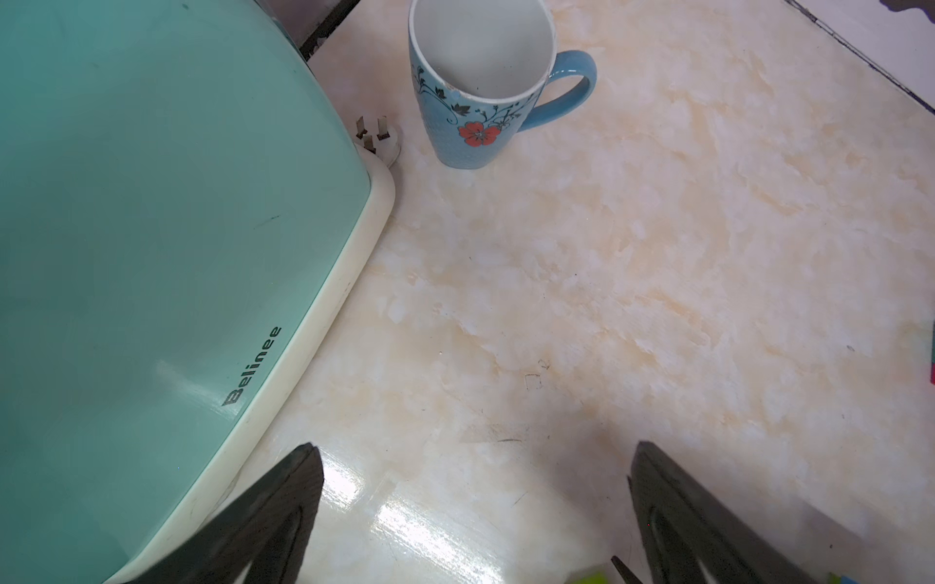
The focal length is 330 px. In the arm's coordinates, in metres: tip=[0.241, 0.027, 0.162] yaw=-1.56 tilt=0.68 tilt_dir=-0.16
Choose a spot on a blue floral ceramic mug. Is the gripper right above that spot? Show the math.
Blue floral ceramic mug: pixel (475, 126)
Spot straight below the gripper: (444, 395)
Gap right in the picture ≈ 0.012 m
Gap up in the picture ≈ 0.149 m
Picture right, in the arm's axes = (cos(yaw), sin(yaw)) = (cos(-1.56), sin(-1.56)) = (0.011, -1.000)
Picture up, in the arm's axes = (-sin(yaw), cos(yaw)) = (1.000, 0.011)
Move = gap right × picture right + gap up × picture up = 0.012 × (0.011, -1.000) + 0.149 × (1.000, 0.011) = (0.149, -0.010) m
Target = tip + move = (0.241, 0.027) + (0.149, -0.010) = (0.390, 0.017) m
Length of the move = √(0.149² + (-0.010)²) = 0.149 m
Lined up (within 0.02 m)? 0.149 ≥ 0.02, so no
